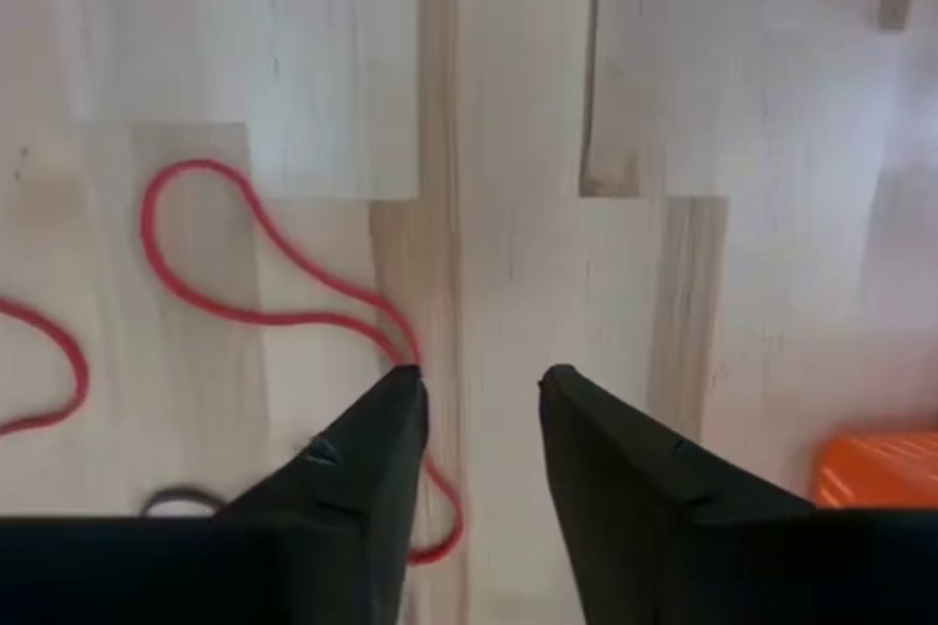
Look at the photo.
Q1. Which way should the end effector shift to line up with the orange basket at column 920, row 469, left or right? Return JSON.
A1. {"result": "right"}

Q2. Camera-to-orange basket range (millimeters)? No need to be exact. Return JSON.
A2. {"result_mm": 158}

